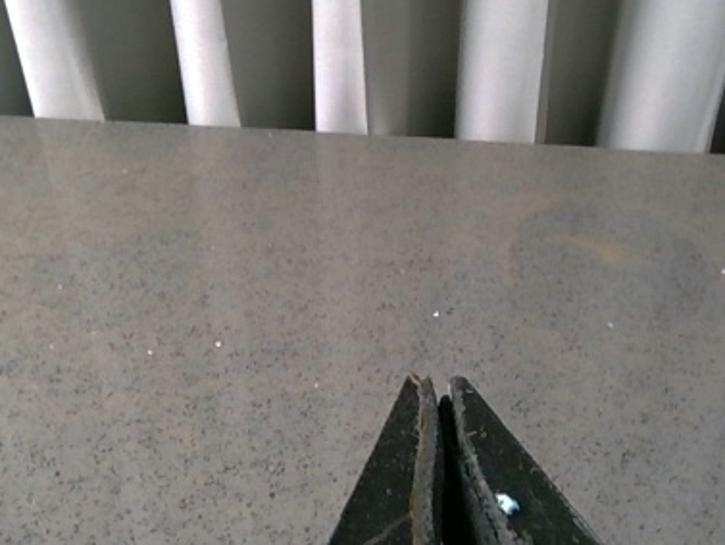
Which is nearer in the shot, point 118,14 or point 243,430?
point 243,430

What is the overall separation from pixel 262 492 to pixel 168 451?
0.186 feet

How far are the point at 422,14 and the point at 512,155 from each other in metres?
0.145

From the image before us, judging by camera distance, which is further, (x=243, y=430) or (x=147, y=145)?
(x=147, y=145)

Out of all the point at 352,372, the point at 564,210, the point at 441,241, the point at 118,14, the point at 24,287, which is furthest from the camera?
the point at 118,14

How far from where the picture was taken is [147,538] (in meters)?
0.355

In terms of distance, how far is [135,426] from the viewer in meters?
0.409

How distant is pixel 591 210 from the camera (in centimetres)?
59.7

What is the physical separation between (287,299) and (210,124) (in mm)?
279

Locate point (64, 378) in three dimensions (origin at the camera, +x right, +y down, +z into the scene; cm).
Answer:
(-17.0, 6.0, 44.0)

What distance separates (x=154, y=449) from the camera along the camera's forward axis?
0.397 m

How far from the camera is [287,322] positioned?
481 millimetres

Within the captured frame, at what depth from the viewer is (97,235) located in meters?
0.564

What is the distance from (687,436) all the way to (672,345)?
7.4 cm

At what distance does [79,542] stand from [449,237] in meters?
0.320

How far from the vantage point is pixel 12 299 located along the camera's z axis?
1.646 feet

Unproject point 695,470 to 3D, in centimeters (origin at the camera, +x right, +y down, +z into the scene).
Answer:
(16.7, 9.9, 38.9)

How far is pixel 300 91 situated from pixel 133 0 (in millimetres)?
168

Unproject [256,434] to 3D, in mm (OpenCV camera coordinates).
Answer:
(-55, 84, 405)

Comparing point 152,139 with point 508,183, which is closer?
point 508,183

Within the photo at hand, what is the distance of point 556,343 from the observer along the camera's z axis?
1.529 feet

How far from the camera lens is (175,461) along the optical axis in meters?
0.391

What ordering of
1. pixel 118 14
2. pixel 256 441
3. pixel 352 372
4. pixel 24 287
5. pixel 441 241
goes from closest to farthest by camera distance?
pixel 256 441 → pixel 352 372 → pixel 24 287 → pixel 441 241 → pixel 118 14
